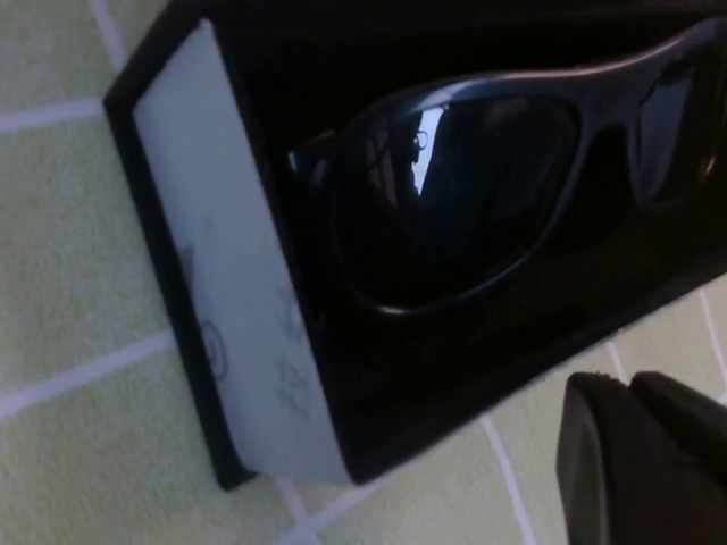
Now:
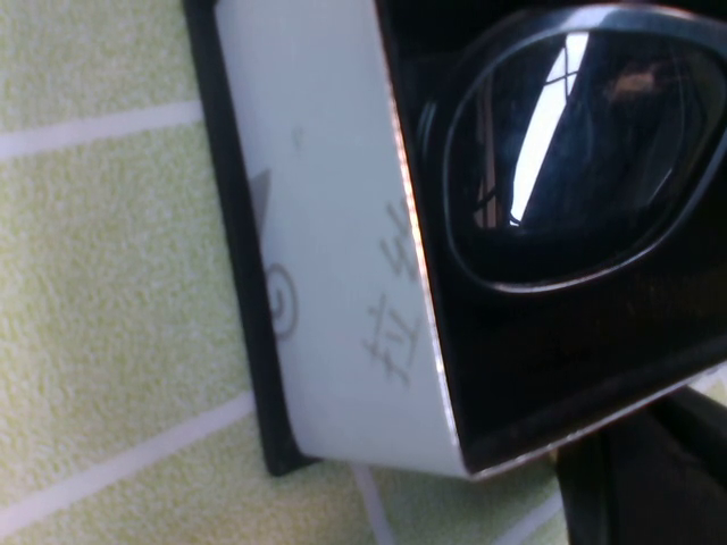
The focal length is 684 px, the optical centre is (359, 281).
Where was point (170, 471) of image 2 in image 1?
[82, 395]
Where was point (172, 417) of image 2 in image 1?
[83, 352]
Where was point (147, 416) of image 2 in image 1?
[61, 351]
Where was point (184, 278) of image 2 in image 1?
[93, 241]
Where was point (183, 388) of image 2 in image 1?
[93, 330]
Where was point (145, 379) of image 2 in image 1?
[60, 322]
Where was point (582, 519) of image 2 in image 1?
on the gripper
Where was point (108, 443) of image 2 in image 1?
[28, 371]
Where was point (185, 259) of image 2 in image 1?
[93, 225]
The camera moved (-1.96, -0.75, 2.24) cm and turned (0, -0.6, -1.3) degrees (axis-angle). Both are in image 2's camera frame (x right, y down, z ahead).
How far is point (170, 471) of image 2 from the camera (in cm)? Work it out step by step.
Match in image 1: (82, 395)
Lens distortion: small
Without the rotation = (82, 395) rotated by (0, 0.6, 1.3) degrees = (88, 388)
Shift in y = 388 − 471 = -83 px
Pixels from centre = 388 − 281 = 107 px
Depth = (focal length × move down − pixels from centre × move ahead) / shift = (684 × (-0.75) − 107 × 2.24) / (-83) = (-513 − 239.68) / (-83) = -752.68 / (-83) = 9.1 cm
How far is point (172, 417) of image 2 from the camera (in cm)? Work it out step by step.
Match in image 1: (83, 352)
Lens distortion: small
Without the rotation = (83, 352) rotated by (0, 0.6, 1.3) degrees = (90, 346)
Shift in x = 90 − 172 = -82 px
Pixels from centre = 90 − 359 = -269 px
Depth = (focal length × move right − pixels from centre × move ahead) / shift = (684 × (-1.96) − (-269) × 2.24) / (-82) = (-1340.64 − (-602.56)) / (-82) = -738.08 / (-82) = 9.0 cm
